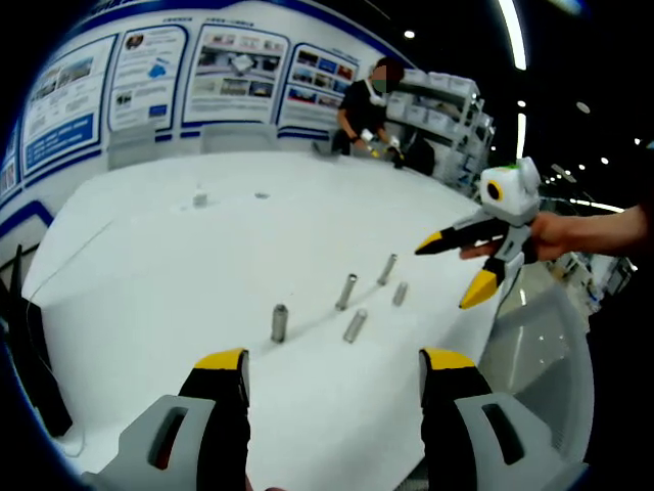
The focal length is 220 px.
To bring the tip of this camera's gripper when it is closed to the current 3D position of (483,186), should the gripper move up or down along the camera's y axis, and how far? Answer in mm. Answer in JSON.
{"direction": "up", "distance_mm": 140}

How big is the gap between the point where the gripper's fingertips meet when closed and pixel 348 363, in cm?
13.4

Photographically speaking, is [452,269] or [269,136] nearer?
[452,269]

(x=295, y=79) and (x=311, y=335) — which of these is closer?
(x=311, y=335)

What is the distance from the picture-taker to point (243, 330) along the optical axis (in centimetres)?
23.0

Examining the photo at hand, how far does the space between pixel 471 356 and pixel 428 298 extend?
134mm

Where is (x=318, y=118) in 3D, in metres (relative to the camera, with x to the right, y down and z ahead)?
(-0.146, -1.597, 2.277)

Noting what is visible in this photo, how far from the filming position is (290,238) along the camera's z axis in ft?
1.347

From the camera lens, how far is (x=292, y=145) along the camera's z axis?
2.325 metres

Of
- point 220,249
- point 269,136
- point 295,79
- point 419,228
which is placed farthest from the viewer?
point 295,79

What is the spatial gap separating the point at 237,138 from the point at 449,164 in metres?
2.242

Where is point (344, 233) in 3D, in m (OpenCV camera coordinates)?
(0.032, -0.036, 0.474)

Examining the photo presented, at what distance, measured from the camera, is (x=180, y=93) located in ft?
3.844

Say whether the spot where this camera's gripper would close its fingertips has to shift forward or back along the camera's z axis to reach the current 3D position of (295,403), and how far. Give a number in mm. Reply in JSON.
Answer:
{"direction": "forward", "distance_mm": 59}

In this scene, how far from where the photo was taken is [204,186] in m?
0.527

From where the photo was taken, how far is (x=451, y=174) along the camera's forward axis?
95.31 inches

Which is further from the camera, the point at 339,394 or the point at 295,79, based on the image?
the point at 295,79

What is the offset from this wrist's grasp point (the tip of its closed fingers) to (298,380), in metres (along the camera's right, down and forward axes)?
(-0.037, 0.078, 0.082)

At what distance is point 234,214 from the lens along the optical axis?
439 millimetres

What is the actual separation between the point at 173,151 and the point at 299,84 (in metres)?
1.489

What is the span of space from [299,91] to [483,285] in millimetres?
2540

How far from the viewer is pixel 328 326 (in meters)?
0.266

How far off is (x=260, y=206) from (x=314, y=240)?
0.584 ft

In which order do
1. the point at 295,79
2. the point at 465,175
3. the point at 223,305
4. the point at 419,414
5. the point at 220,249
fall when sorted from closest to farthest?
1. the point at 419,414
2. the point at 223,305
3. the point at 220,249
4. the point at 295,79
5. the point at 465,175

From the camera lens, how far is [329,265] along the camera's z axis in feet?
1.219

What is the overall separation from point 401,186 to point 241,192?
791 mm

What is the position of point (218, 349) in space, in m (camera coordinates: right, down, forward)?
(-0.125, 0.110, 0.200)
